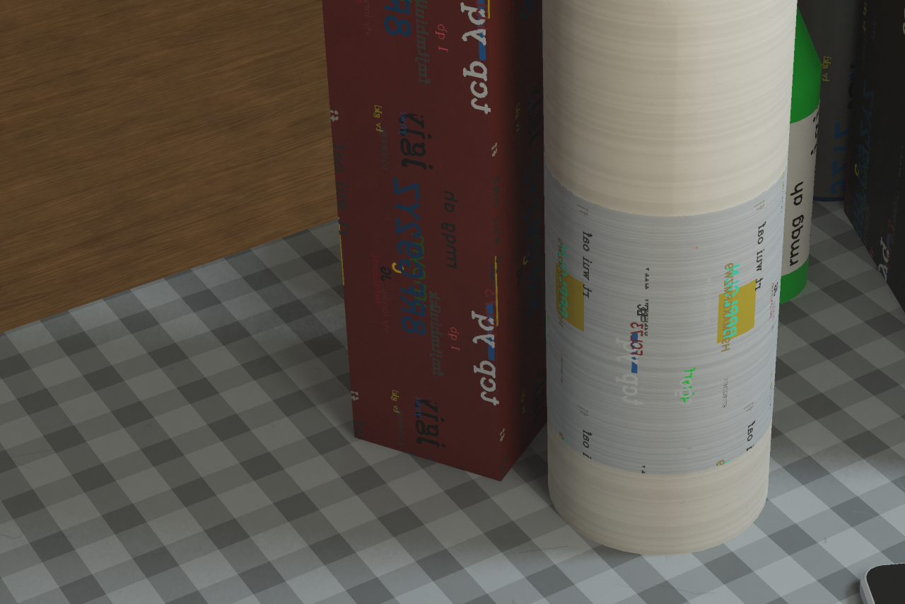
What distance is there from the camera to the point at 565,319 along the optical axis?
823mm

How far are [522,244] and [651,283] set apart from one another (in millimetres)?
84

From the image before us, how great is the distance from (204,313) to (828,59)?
0.307 m

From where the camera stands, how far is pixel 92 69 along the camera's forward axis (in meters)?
2.579

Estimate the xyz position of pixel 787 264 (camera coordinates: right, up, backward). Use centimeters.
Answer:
(14.8, 1.7, -98.7)

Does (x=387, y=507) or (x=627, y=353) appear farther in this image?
(x=387, y=507)

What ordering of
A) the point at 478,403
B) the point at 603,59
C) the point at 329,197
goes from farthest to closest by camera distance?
1. the point at 329,197
2. the point at 478,403
3. the point at 603,59

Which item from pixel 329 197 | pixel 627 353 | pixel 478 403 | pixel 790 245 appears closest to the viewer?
pixel 627 353

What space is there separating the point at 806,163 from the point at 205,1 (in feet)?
6.012

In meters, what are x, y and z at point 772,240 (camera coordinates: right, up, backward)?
(0.115, 0.022, -0.803)

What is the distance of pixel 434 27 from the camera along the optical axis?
2.608 ft

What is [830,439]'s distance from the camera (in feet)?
3.007

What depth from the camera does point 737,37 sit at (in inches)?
29.08

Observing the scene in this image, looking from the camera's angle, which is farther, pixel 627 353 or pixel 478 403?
pixel 478 403

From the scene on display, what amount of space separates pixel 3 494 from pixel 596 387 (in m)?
0.253

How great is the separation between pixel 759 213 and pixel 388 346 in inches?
6.90

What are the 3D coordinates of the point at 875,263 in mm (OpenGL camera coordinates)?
(193, 18, -1019)

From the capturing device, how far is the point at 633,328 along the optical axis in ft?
2.634

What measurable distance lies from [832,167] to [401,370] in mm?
269

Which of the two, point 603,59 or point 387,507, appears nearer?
point 603,59

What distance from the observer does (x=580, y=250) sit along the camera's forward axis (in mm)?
798

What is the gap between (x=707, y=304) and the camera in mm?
796

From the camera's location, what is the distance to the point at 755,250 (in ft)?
2.609
